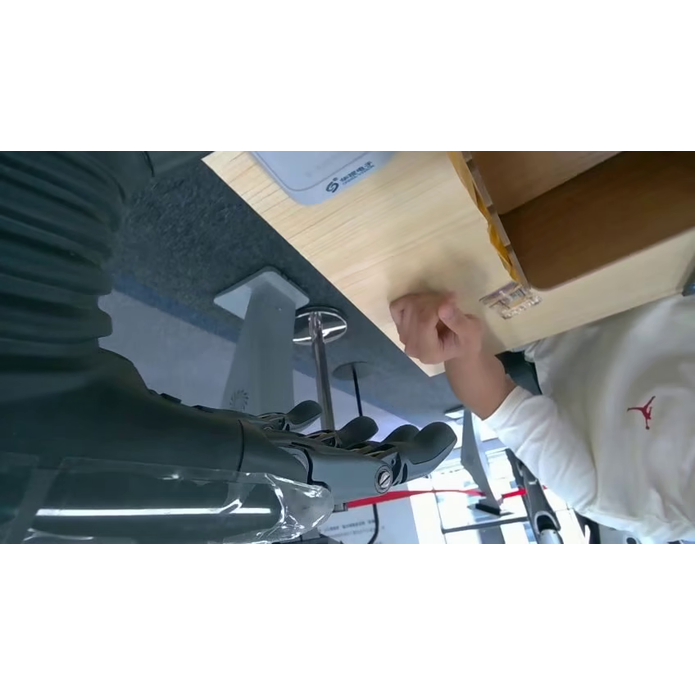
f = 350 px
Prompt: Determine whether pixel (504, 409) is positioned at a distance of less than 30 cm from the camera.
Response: no

